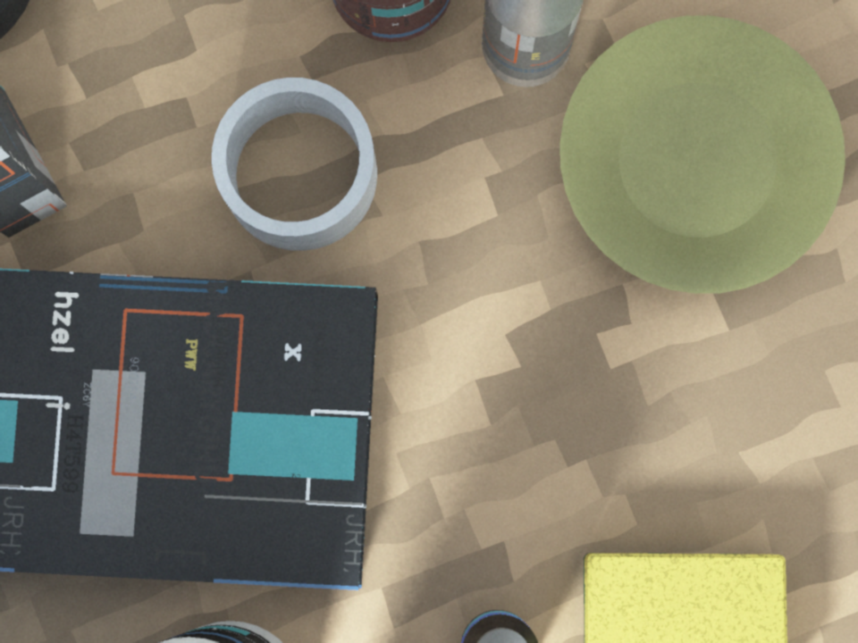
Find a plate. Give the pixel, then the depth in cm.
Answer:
[702, 154], 97.7 cm

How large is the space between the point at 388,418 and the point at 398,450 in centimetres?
2.0

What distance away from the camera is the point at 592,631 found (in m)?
0.915

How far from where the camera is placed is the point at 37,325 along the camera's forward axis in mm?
938

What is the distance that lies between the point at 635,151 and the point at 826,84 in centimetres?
12.2

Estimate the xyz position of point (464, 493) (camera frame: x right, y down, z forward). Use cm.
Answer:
(2.0, 10.0, 95.6)

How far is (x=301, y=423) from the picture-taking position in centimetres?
92.9

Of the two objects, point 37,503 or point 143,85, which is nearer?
point 37,503

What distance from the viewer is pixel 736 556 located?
0.920 m

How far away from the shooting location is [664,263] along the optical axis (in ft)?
3.141

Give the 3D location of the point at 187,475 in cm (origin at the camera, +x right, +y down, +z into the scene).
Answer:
(-13.6, 8.7, 92.6)

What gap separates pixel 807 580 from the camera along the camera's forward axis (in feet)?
3.110

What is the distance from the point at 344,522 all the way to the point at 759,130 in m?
0.337

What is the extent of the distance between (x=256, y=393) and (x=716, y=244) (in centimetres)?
28.2

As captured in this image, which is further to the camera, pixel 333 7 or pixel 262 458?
pixel 333 7

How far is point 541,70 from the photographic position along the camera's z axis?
95.6 cm

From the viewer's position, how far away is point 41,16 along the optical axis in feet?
3.267
